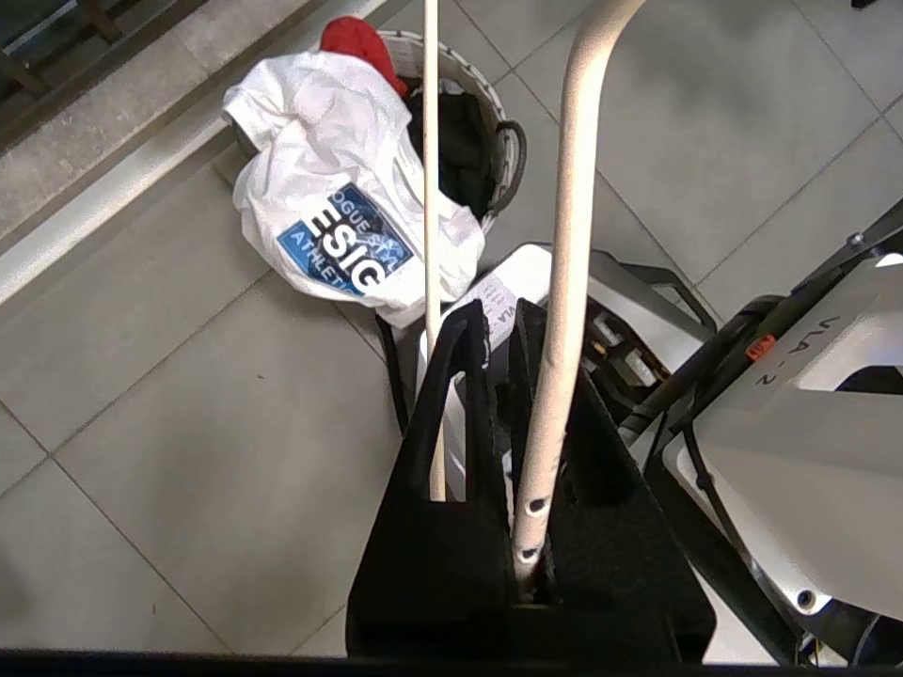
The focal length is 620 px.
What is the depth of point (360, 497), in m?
1.26
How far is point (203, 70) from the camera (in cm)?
94.0
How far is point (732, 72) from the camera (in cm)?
132.8
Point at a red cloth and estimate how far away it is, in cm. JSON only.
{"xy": [349, 36], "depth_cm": 86.1}
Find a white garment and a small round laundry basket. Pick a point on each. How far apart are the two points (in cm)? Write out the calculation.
White garment: pixel (327, 186), depth ~ 85.1 cm
Small round laundry basket: pixel (407, 48), depth ~ 92.7 cm
Gap in the image plane ~ 25.2 cm
Depth gap = 92.7 - 85.1 = 7.6 cm
Distance = sqrt(gap in the image plane**2 + depth gap**2) = sqrt(25.2**2 + 7.6**2) = 26.3 cm
